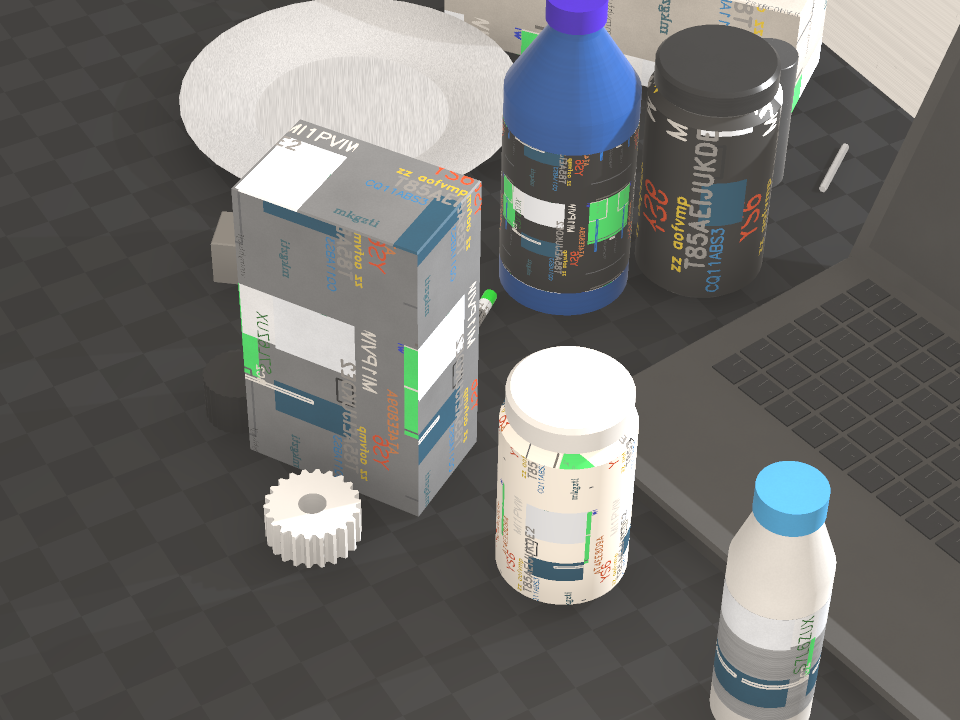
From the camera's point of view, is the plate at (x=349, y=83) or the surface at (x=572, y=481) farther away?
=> the plate at (x=349, y=83)
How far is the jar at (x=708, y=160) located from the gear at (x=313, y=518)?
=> approx. 10.6 inches
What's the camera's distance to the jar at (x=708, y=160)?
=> approx. 45.2 inches
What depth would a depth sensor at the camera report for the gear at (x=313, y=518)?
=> approx. 42.1 inches
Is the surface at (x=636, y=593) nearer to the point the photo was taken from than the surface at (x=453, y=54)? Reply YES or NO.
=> YES
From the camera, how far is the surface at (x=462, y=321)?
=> approx. 41.8 inches
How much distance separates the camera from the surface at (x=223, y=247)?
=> approx. 47.3 inches
